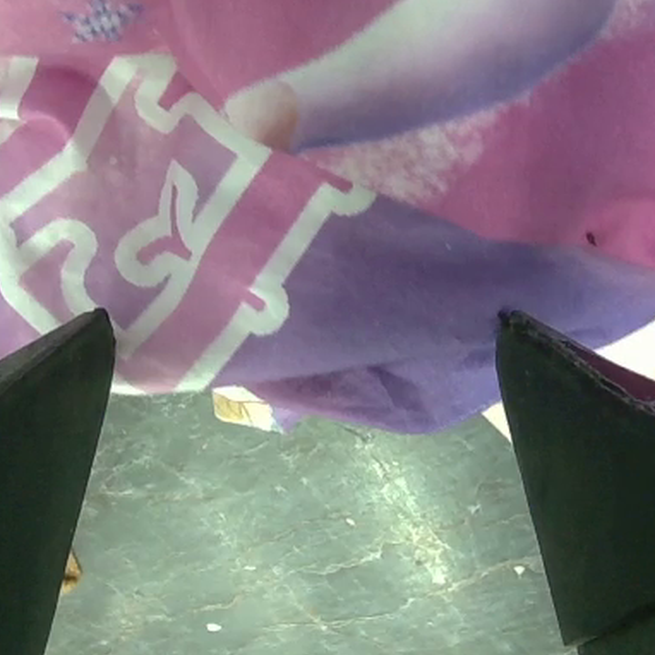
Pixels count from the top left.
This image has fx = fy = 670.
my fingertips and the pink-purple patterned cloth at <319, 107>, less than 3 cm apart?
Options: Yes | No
No
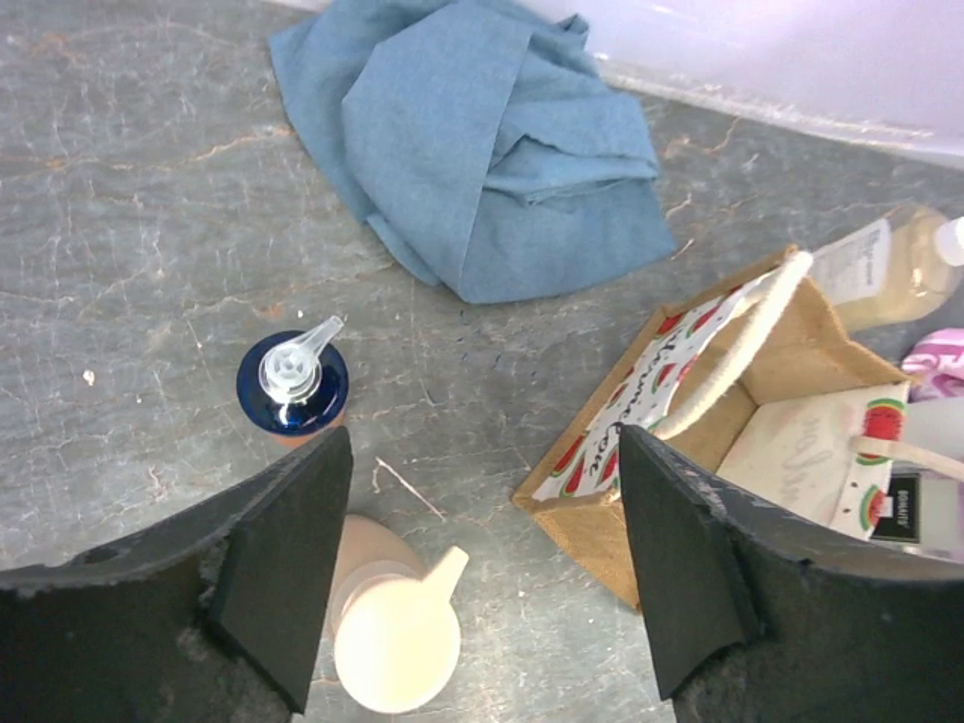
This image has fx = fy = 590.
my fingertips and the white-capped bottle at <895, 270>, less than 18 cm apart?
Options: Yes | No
No
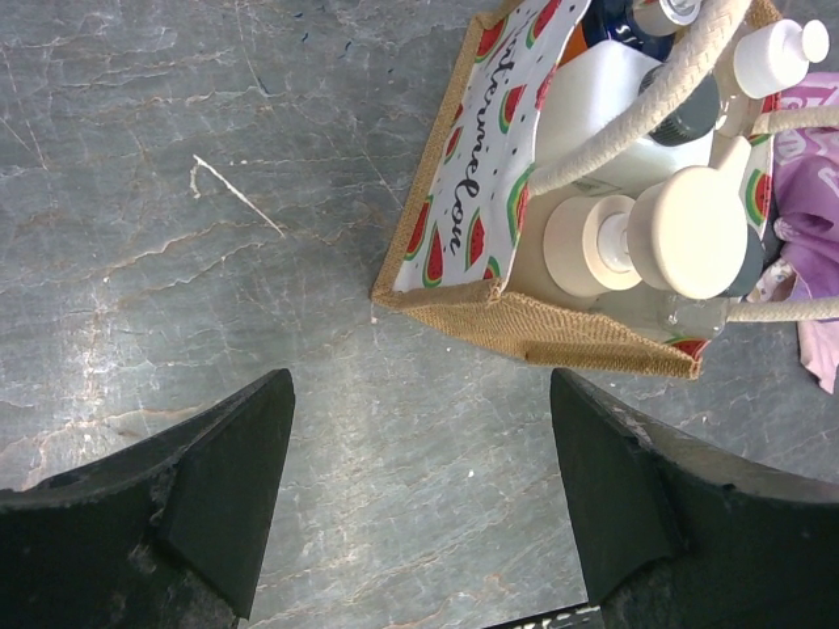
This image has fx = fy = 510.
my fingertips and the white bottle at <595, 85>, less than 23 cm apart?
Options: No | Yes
Yes
